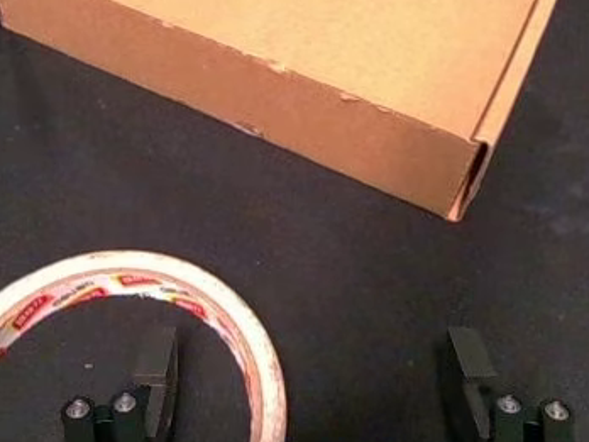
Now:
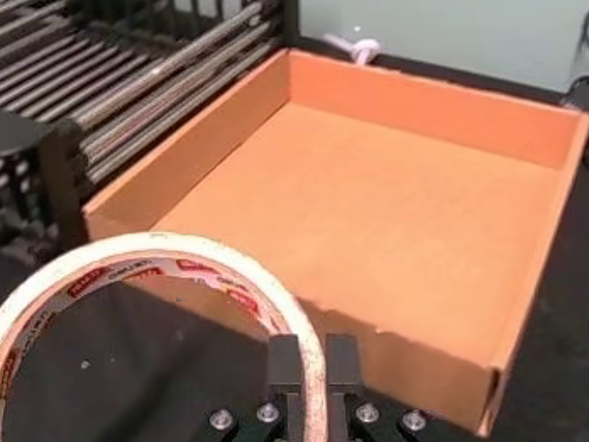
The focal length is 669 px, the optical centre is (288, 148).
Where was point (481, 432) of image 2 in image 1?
[451, 216]
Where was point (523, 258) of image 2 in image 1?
[509, 33]
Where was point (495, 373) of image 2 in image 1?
[481, 148]
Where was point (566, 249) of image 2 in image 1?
[556, 26]
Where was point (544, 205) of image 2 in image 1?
out of view
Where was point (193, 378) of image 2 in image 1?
[119, 150]
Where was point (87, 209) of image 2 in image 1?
out of view
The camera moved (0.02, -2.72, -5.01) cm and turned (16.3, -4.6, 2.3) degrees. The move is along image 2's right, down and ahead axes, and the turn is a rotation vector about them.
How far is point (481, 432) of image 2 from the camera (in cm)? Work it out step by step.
Match in image 1: (451, 216)
Lens distortion: small
With the camera's turn undone = (451, 216) rotated by (-16.3, 4.6, -2.3) degrees = (531, 415)
Disparity in x = 531 − 481 = 50 px
Pixels from centre = 531 − 288 = 243 px
Depth = (focal length × move right − pixels from centre × move ahead) ÷ disparity = (669 × 0.02 − 243 × (-5.01)) ÷ 50 = (13.38 − (-1217.43)) ÷ 50 = 1230.81 ÷ 50 = 24.6 cm
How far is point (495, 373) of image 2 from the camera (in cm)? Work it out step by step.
Match in image 1: (481, 148)
Lens distortion: small
With the camera's turn undone = (481, 148) rotated by (-16.3, 4.6, -2.3) degrees = (554, 337)
Disparity in x = 554 − 495 = 59 px
Pixels from centre = 554 − 288 = 266 px
Depth = (focal length × move right − pixels from centre × move ahead) ÷ disparity = (669 × 0.02 − 266 × (-5.01)) ÷ 59 = (13.38 − (-1332.66)) ÷ 59 = 1346.04 ÷ 59 = 22.8 cm
